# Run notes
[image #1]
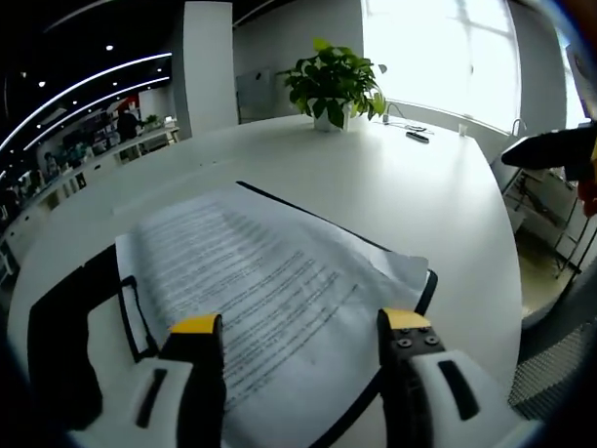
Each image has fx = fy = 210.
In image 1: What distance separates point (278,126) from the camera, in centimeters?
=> 84
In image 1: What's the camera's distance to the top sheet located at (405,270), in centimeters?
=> 14
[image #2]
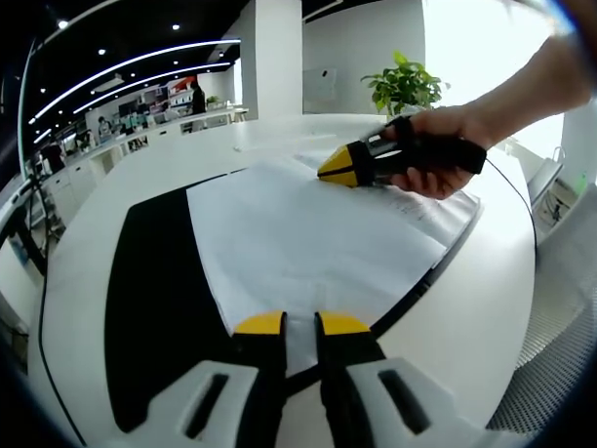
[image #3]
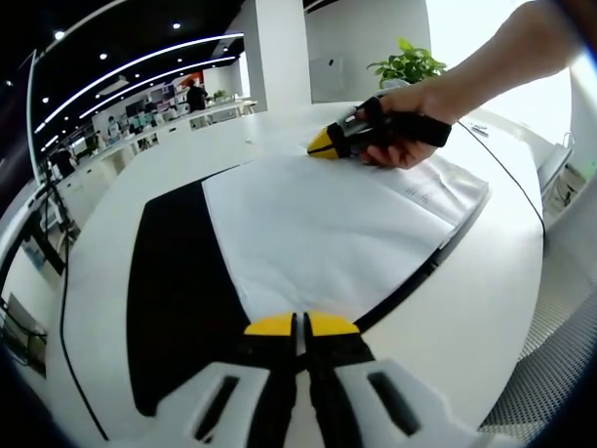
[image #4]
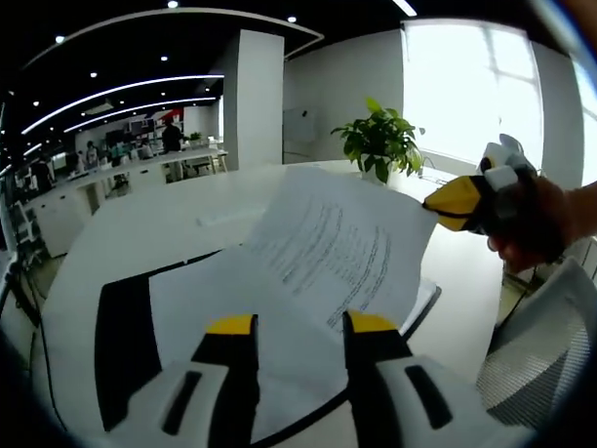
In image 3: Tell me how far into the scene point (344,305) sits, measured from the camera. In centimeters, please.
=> 12
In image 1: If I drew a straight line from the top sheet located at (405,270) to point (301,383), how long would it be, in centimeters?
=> 11
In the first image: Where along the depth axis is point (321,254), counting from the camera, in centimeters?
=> 17
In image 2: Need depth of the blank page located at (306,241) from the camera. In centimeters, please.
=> 18
